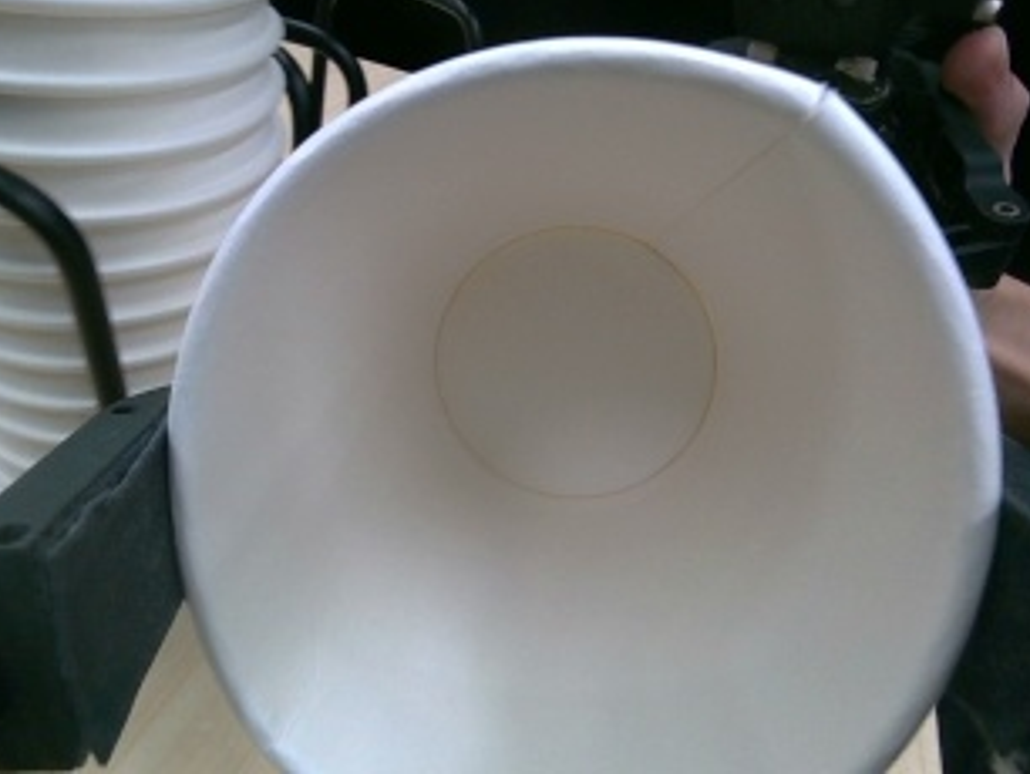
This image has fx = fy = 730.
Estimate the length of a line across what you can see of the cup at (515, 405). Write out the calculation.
Actual size: about 7.3 cm
Opposite edges: (169, 409), (990, 401)
Size in pixels = sqrt((990 - 169)^2 + (409 - 401)^2) = 821 px
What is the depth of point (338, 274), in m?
0.081
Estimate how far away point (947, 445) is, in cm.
6.1
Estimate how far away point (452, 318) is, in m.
0.106
